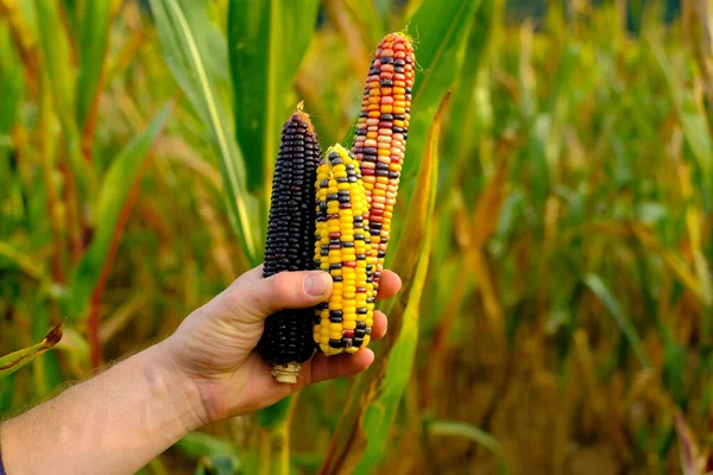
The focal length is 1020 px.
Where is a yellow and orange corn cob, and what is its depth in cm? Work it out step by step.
Position in the image: (383, 138)
Edge pixels: (373, 295), (392, 33)
Apparent size = √((392 - 373)² + (295 - 33)²) = 263 px
True size ≈ 18.3 cm
Depth = focal length × true size / apparent size = 1020 × 18.3 / 263 = 71.0 cm
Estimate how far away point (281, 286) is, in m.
0.698
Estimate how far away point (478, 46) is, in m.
1.017
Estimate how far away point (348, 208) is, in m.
0.695
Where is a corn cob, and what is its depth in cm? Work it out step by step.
Position in the image: (291, 244)
Edge pixels: (284, 381), (301, 103)
Apparent size = √((301 - 284)² + (381 - 103)²) = 279 px
True size ≈ 19.7 cm
Depth = focal length × true size / apparent size = 1020 × 19.7 / 279 = 72.0 cm
